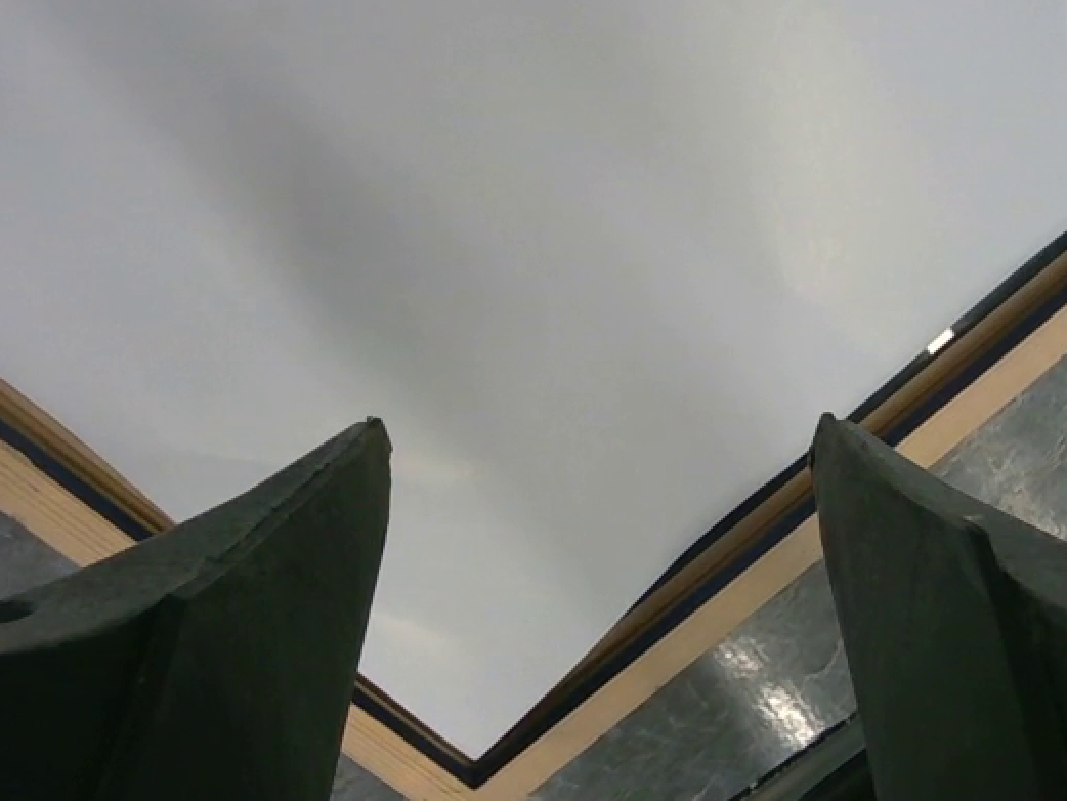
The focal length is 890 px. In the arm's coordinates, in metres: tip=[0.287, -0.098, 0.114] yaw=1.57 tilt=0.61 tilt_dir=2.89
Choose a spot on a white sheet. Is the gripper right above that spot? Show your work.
White sheet: pixel (531, 144)
Where the gripper would land: (539, 290)
Gap right in the picture ≈ -0.001 m
Gap up in the picture ≈ 0.040 m
Picture right, in the arm's axes = (cos(yaw), sin(yaw)) = (cos(1.57), sin(1.57)) = (0.001, 1.000)
Picture up, in the arm's axes = (-sin(yaw), cos(yaw)) = (-1.000, 0.001)
Move = gap right × picture right + gap up × picture up = -0.001 × (0.001, 1.000) + 0.040 × (-1.000, 0.001) = (-0.040, -0.001) m
Goal = tip + move = (0.287, -0.098) + (-0.040, -0.001) = (0.247, -0.099) m
Distance to move = √((-0.040)² + (-0.001)²) = 0.040 m
Lined up (within 0.02 m)? 0.040 ≥ 0.02, so no
